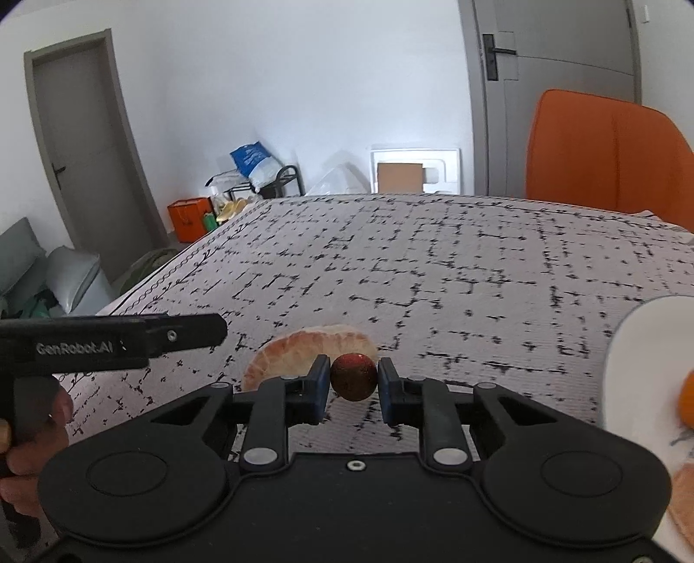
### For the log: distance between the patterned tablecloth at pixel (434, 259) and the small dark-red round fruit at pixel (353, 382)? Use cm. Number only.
18.6

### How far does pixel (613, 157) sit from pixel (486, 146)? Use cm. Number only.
99.2

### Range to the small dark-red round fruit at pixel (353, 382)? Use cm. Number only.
12.2

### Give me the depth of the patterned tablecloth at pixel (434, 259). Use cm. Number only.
28.3

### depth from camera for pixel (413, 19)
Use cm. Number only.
112.0

